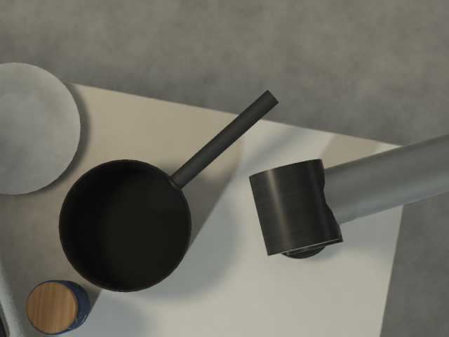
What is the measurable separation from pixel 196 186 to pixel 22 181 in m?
0.23

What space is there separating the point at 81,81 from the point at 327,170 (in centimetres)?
136.8

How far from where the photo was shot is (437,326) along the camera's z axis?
8.166ft

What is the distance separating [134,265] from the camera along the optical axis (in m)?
1.76

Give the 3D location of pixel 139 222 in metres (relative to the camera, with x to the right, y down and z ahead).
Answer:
(-0.115, 0.073, 1.767)

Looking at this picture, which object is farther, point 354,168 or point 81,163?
point 81,163

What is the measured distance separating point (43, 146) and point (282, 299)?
1.255 ft

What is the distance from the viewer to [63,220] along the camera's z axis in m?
1.69

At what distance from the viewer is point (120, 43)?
2.53 metres

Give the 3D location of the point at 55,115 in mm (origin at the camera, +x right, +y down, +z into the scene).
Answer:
(-229, -72, 1776)

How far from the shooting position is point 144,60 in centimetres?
252.8

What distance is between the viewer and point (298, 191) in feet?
3.89

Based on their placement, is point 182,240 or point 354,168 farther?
point 182,240

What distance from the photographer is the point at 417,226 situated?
2506 millimetres

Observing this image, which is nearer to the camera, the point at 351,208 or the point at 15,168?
the point at 351,208

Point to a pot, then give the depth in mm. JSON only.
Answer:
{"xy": [139, 213], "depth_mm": 1768}

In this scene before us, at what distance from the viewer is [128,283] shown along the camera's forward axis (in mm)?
1759

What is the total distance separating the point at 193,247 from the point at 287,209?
0.60 metres
